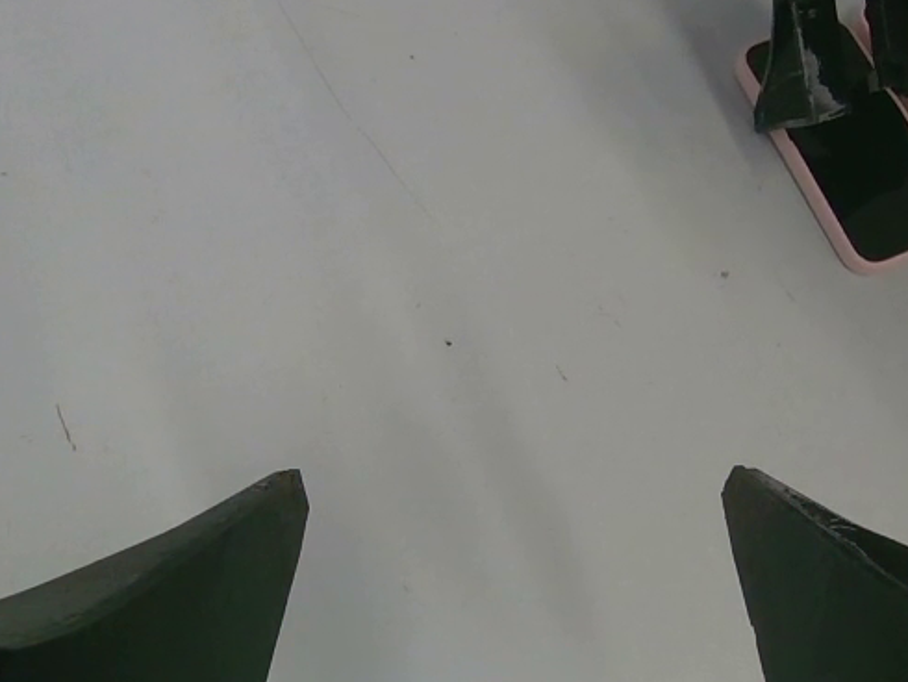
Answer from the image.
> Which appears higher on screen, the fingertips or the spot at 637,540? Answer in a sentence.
In the 2D image, the fingertips appear higher than the spot at 637,540.
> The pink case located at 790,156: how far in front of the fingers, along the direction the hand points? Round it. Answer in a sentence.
The approach-axis offset between the TCP and the pink case located at 790,156 is 28 centimeters.
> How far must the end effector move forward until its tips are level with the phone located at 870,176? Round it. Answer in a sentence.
The fingertips would come level with the phone located at 870,176 after a forward move of 26 centimeters.
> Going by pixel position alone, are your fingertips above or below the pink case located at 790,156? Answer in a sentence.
The fingertips appear below the pink case located at 790,156 in the image.
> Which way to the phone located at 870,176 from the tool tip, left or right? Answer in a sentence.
For alignment with the phone located at 870,176, the direction of travel is right.
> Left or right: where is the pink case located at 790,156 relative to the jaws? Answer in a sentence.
Aligning the TCP with the pink case located at 790,156 requires a shift to the right.
